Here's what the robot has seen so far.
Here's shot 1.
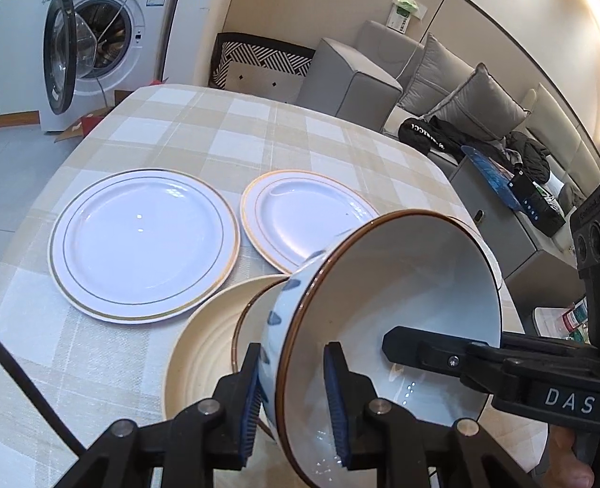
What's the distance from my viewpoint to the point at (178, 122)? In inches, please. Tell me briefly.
15.6 in, roughly.

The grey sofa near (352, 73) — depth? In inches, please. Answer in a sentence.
That's 31.6 in.

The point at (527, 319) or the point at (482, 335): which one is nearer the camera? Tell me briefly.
The point at (482, 335), by the look of it.

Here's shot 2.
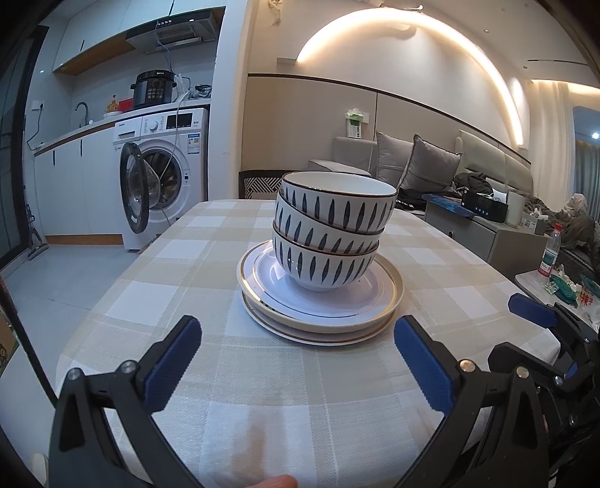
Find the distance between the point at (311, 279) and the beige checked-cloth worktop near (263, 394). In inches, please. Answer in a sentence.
They're about 4.4 in apart.

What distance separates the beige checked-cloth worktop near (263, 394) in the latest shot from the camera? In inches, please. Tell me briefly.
Maybe 5.8 in.

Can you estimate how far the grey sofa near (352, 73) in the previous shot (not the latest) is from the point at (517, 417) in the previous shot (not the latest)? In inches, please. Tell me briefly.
Close to 37.3 in.

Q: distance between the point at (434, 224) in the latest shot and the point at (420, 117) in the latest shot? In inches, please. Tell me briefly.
Estimated: 53.3 in.

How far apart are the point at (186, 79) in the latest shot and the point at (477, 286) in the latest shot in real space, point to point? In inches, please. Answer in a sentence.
It's about 71.4 in.

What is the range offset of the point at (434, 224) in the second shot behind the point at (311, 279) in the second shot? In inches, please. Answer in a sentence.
The point at (434, 224) in the second shot sits 25.7 in further back.

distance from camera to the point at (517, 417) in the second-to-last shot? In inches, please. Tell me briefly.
Looks like 9.6 in.

